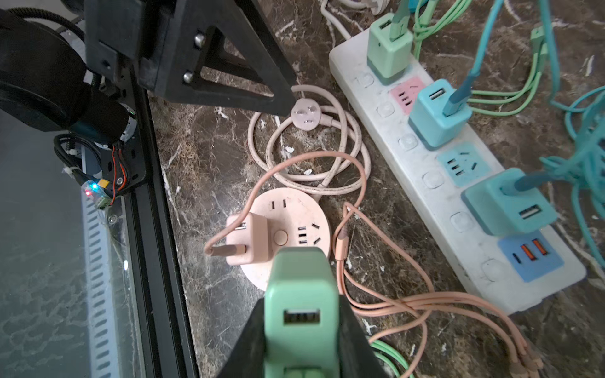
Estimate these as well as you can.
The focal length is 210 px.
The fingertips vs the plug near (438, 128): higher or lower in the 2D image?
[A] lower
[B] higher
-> A
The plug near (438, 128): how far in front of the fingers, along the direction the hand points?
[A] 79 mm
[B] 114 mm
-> B
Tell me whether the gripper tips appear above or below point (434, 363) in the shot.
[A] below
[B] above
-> B
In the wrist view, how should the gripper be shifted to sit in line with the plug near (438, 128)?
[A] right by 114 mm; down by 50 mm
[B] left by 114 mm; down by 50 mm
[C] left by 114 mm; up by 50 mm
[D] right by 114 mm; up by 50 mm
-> D
